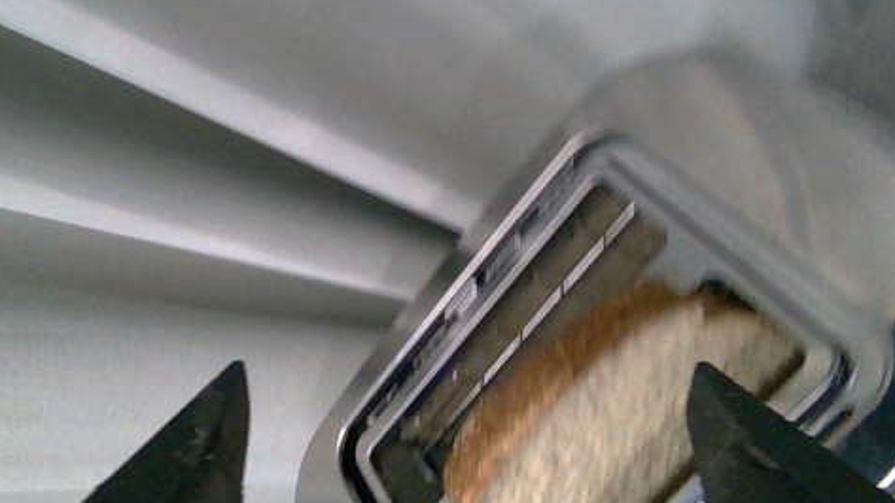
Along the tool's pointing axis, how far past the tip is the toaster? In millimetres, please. That'd be 130 mm.
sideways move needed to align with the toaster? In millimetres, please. Something like 87 mm to the right.
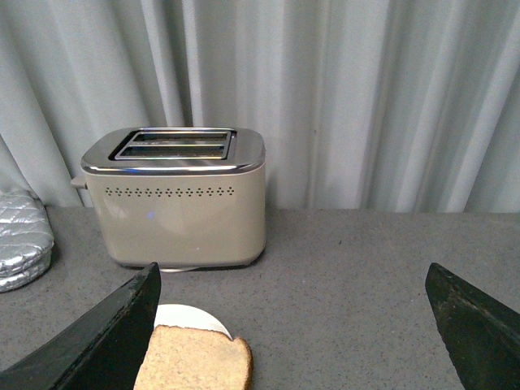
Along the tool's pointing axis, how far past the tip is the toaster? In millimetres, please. That'd be 293 mm.
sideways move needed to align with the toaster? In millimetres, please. Something like 117 mm to the left.
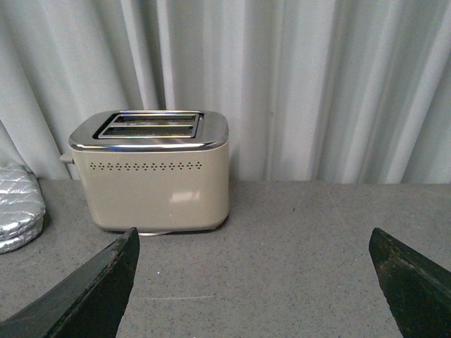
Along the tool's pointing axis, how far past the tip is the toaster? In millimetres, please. That'd be 291 mm.
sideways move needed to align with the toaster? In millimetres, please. Something like 118 mm to the left.
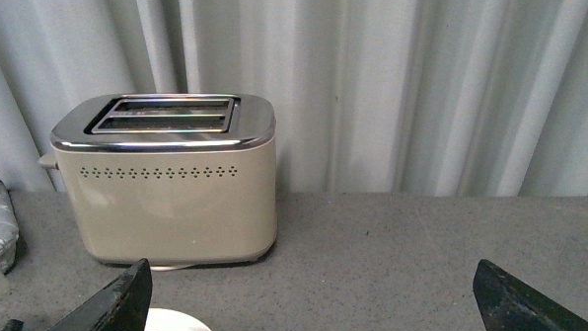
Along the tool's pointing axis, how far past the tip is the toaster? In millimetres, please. That'd be 290 mm.
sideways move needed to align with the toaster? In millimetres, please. Something like 120 mm to the left.
